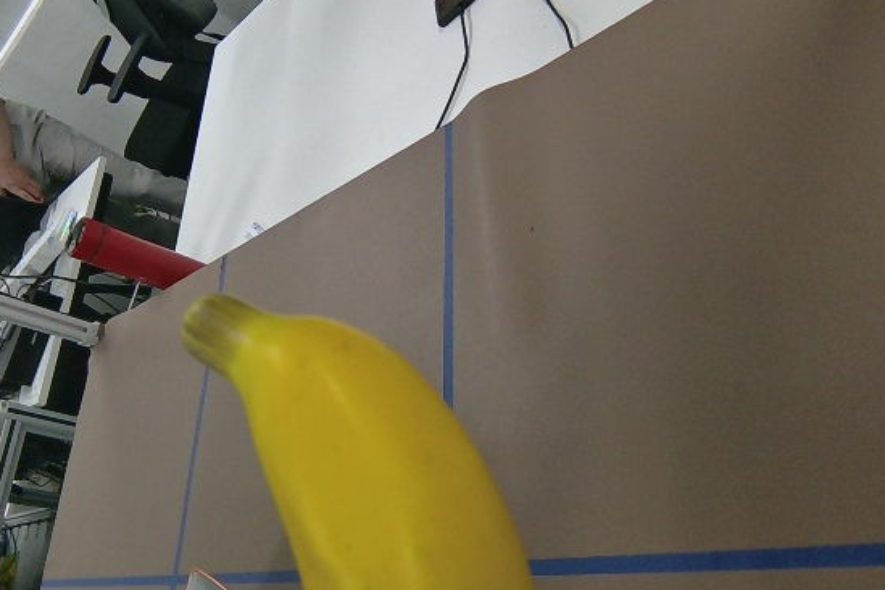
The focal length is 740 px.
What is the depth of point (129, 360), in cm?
111.3
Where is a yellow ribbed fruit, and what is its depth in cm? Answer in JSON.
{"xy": [407, 545], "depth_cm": 12.1}
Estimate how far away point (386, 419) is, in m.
0.133
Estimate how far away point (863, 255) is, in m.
0.395
